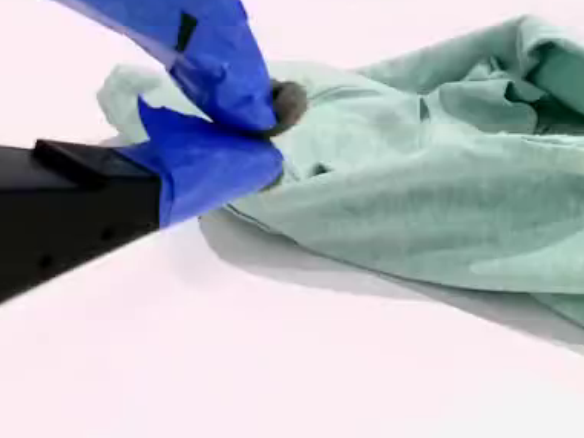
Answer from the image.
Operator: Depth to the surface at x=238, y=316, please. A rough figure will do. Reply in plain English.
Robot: It's 163 mm away.
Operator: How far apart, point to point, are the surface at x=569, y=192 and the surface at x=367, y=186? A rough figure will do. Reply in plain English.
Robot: Roughly 46 mm in a straight line.
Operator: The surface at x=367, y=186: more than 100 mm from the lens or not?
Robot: yes
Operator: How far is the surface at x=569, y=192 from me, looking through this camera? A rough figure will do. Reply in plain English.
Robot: Close to 143 mm.
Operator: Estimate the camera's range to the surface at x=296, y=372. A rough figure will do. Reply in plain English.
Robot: I'd estimate 145 mm.
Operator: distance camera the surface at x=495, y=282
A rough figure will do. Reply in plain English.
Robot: I'd say 148 mm.
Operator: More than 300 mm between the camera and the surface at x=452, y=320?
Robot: no
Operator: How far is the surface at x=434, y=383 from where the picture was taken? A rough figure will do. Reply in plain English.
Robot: Looks like 137 mm.
